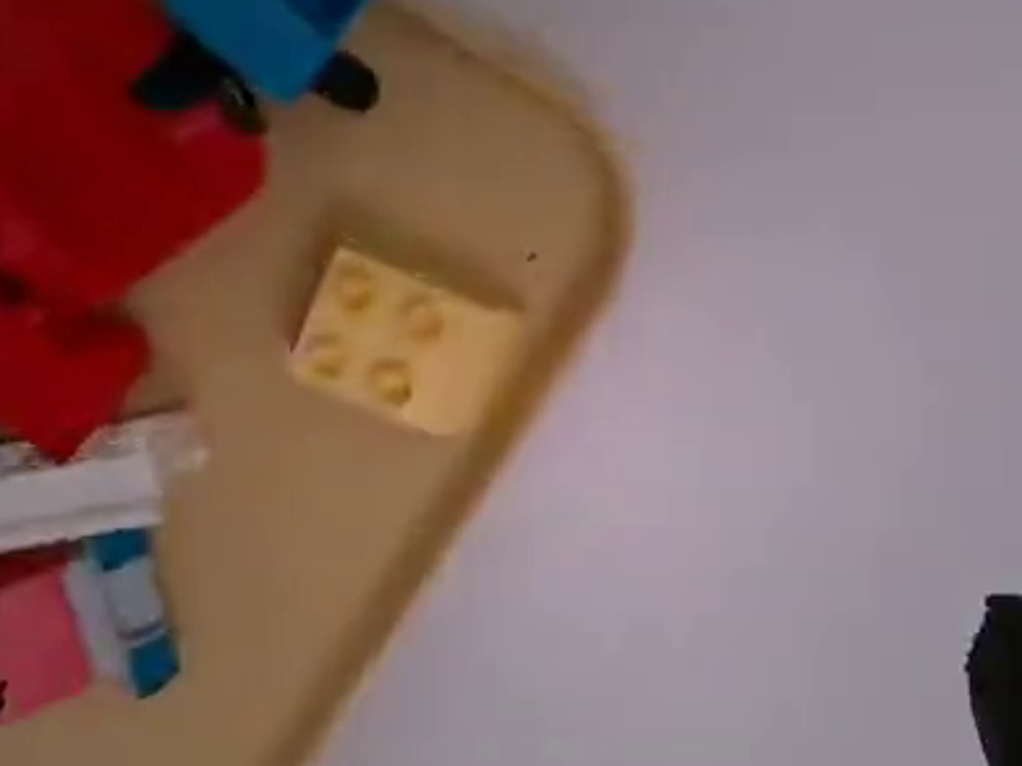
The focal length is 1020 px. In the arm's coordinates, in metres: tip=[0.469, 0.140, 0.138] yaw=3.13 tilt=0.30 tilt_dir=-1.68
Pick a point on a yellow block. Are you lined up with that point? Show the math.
Yellow block: pixel (395, 343)
Where the gripper would land: (466, 349)
Offset right in the picture ≈ -0.015 m
Offset up in the picture ≈ 0.002 m
Picture right, in the arm's axes = (cos(yaw), sin(yaw)) = (cos(3.13), sin(3.13)) = (-1.000, 0.012)
Picture up, in the arm's axes = (-sin(yaw), cos(yaw)) = (-0.012, -1.000)
Move = offset right × picture right + offset up × picture up = -0.015 × (-1.000, 0.012) + 0.002 × (-0.012, -1.000) = (0.015, -0.002) m
Goal = tip + move = (0.469, 0.140) + (0.015, -0.002) = (0.484, 0.138) m
Length of the move = √(0.015² + (-0.002)²) = 0.015 m
Lined up (within 0.02 m)? 0.015 < 0.02, so yes
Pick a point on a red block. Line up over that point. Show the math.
Red block: pixel (48, 369)
Where the gripper would land: (466, 349)
Offset right in the picture ≈ -0.087 m
Offset up in the picture ≈ 0.000 m
Picture right, in the arm's axes = (cos(yaw), sin(yaw)) = (cos(3.13), sin(3.13)) = (-1.000, 0.012)
Picture up, in the arm's axes = (-sin(yaw), cos(yaw)) = (-0.012, -1.000)
Move = offset right × picture right + offset up × picture up = -0.087 × (-1.000, 0.012) + 0.000 × (-0.012, -1.000) = (0.087, -0.001) m
Goal = tip + move = (0.469, 0.140) + (0.087, -0.001) = (0.556, 0.139) m
Length of the move = √(0.087² + (-0.001)²) = 0.087 m
Lined up to begin with (within 0.02 m)? 0.087 ≥ 0.02, so no
